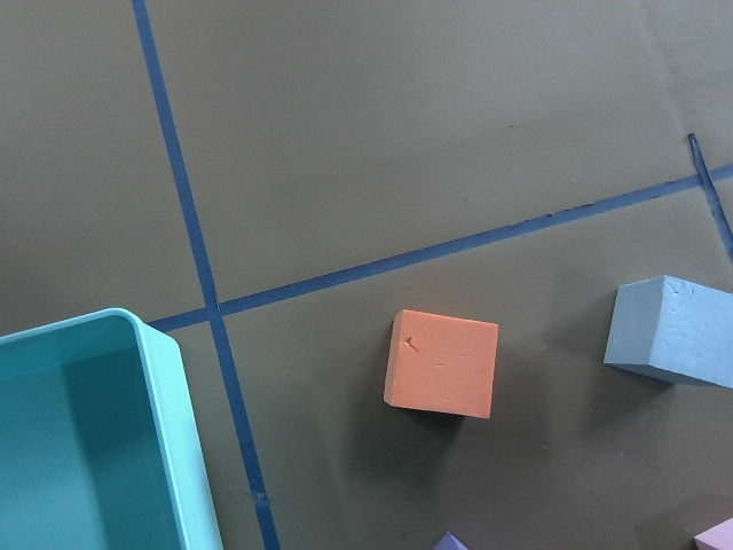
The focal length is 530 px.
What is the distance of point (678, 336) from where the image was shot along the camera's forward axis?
0.349 m

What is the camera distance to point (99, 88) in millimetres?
410

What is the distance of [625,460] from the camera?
39.3 cm

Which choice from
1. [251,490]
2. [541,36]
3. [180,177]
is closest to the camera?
[251,490]

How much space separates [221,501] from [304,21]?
371 mm

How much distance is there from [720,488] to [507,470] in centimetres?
16.2

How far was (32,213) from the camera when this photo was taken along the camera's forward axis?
0.391 m

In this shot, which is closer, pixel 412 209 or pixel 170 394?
pixel 170 394

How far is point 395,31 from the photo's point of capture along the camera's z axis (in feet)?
1.426

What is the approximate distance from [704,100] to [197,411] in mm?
475

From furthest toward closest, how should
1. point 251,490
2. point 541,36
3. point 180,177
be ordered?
point 541,36 → point 180,177 → point 251,490

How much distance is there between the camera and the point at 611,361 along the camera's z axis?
0.394 meters

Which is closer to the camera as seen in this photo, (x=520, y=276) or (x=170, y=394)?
(x=170, y=394)

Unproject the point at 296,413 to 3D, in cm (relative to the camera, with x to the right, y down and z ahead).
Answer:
(-5.1, 9.7, 38.2)

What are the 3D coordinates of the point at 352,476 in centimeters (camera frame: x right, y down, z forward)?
(-1.1, 14.0, 37.8)

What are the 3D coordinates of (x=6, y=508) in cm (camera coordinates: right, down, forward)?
(-24.4, 15.5, 35.7)

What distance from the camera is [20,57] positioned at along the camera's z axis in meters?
0.410

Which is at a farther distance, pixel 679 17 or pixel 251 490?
pixel 679 17

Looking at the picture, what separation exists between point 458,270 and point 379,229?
2.68 inches

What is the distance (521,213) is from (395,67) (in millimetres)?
155

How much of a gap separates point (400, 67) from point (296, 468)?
1.046 ft

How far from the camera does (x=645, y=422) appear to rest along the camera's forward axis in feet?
1.306

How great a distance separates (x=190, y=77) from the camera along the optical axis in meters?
0.416
